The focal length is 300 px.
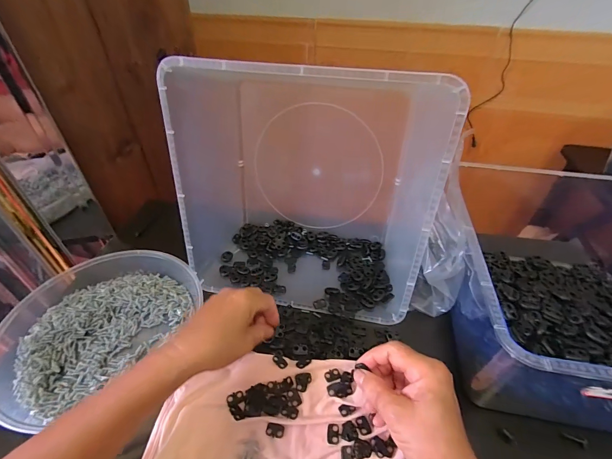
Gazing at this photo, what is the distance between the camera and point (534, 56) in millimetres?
786

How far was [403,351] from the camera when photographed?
27.3 cm

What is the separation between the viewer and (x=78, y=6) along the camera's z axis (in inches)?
18.59

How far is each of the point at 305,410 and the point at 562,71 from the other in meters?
0.96

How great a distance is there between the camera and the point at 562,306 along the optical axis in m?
0.35

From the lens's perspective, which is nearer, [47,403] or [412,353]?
[412,353]

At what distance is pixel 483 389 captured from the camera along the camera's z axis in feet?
1.02

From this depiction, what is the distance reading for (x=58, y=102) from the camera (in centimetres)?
48.6

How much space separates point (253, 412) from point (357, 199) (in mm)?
317

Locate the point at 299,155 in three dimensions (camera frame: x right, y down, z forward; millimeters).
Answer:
(-10, -112, 465)

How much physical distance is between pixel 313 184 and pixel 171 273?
25.4cm

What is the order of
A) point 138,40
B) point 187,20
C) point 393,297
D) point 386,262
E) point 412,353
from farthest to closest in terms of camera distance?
1. point 187,20
2. point 138,40
3. point 386,262
4. point 393,297
5. point 412,353

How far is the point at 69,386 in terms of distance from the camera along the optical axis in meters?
0.34

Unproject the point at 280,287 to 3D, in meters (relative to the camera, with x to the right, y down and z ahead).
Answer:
(-0.036, 0.082, 0.431)

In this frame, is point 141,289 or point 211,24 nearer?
point 141,289

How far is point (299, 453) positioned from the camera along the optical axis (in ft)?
0.98

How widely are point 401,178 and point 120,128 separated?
21.36 inches

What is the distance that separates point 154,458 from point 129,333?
15.5cm

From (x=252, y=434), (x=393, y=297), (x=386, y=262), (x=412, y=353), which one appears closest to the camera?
(x=412, y=353)

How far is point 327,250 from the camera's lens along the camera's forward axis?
0.50 meters

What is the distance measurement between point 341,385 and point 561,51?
0.93 meters

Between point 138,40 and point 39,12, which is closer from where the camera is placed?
point 39,12

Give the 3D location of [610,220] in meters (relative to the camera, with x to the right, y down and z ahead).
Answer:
(0.685, -0.021, 0.686)
